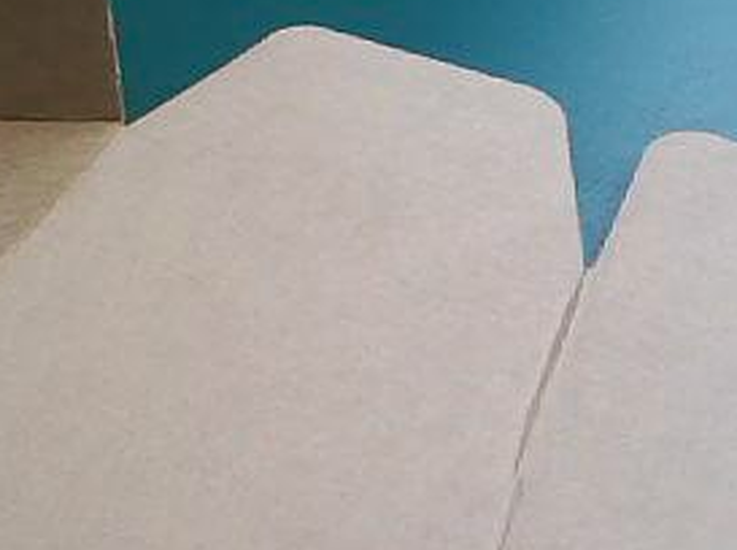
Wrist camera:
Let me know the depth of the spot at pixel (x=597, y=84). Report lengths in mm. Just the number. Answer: 577
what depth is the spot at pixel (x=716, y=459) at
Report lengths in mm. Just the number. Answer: 410
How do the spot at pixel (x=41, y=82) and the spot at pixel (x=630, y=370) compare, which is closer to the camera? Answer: spot at pixel (x=630, y=370)
